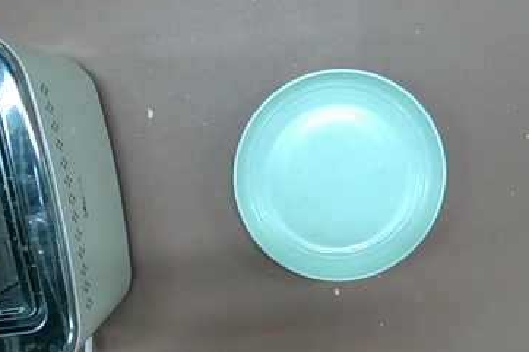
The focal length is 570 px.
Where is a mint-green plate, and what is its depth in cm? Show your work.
Location: (341, 162)
Edges: (339, 70), (339, 281)
Size in pixels = 281 - 70 = 211 px
Real size: about 19.8 cm
Depth = focal length * real size / size in pixels = 570 * 19.8 / 211 = 53.5 cm
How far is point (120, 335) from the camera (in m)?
0.58
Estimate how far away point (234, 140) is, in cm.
54.5
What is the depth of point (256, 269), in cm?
56.7
